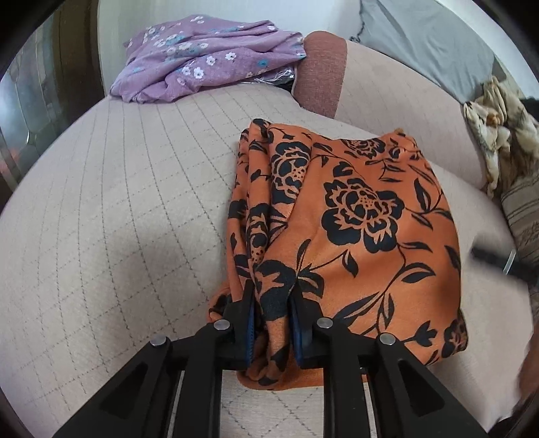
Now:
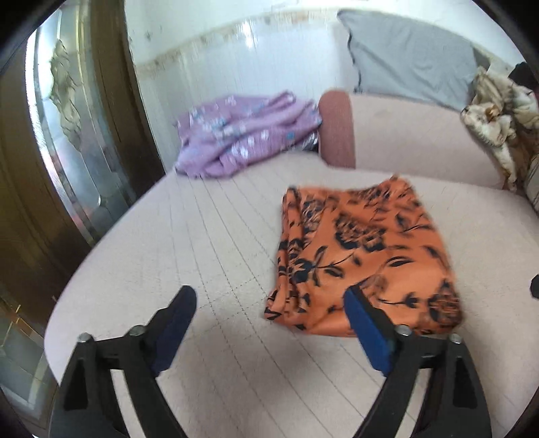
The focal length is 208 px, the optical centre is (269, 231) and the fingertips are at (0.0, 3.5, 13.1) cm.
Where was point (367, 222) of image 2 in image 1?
[376, 185]
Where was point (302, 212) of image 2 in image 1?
[272, 160]
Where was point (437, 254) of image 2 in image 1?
[458, 263]
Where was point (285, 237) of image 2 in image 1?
[240, 194]
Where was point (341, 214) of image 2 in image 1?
[337, 171]
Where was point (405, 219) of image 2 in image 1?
[424, 192]
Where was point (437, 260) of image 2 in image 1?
[456, 274]
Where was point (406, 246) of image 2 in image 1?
[426, 245]
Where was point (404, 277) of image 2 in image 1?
[420, 301]
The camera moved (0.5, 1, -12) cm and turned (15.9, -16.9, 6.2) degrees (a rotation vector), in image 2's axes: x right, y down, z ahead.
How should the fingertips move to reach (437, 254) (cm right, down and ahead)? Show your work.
Same point in image 1: (458, 263)
Lens distortion: too large to triangulate
Depth ≈ 19.1 cm
Right of the camera ≈ 20.7 cm
Down from the camera ≈ 2.9 cm
Offset = (right, down, depth) - fingertips = (20.7, 2.9, 19.1) - (0.0, 3.5, 13.1) = (20.7, -0.6, 6.0) cm
Between the fingers? no
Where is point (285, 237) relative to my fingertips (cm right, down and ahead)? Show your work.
Same point in image 1: (240, 194)
Lens distortion: small
Corrected for the turn = (240, 194) rotated by (-15.9, 16.9, -6.2) degrees = (301, 252)
Shift in x = 301 - 285 = 16 px
Pixels from centre = 301 - 269 = 32 px
Depth = (focal length * move right - pixels from centre * move ahead) / shift = (208 * 0.5 - 32 * (-12)) / 16 = (104 - (-384)) / 16 = 488 / 16 = 30.5 cm
Right of the camera = (x - centre x) * depth / focal length = (285 - 269) * 30.5 / 208 = 2.3 cm
Down from the camera = (y - centre y) * depth / focal length = (237 - 231) * 30.5 / 208 = 0.9 cm
Offset = (right, down, depth) - fingertips = (2.3, 0.9, 30.5) - (0.0, 3.5, 13.1) = (2.3, -2.6, 17.4) cm
Between the fingers? no
